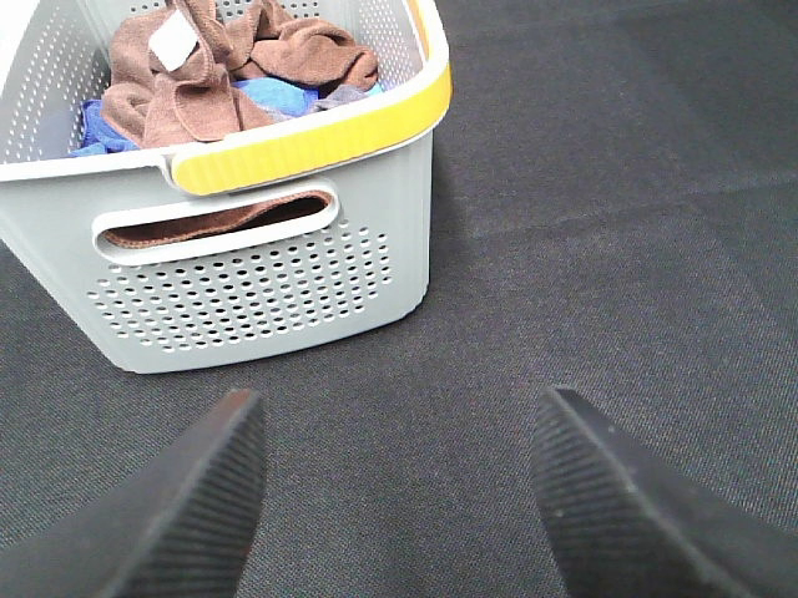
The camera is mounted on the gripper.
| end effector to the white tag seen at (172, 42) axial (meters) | 0.351 |
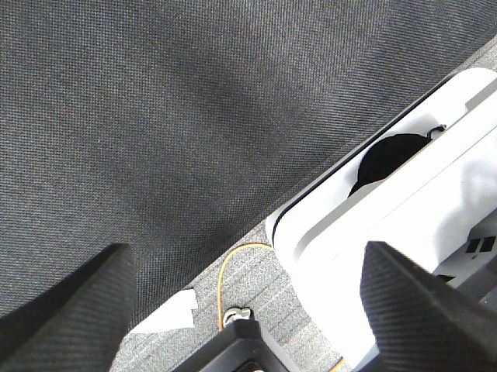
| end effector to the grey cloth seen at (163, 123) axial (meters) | 0.144 |
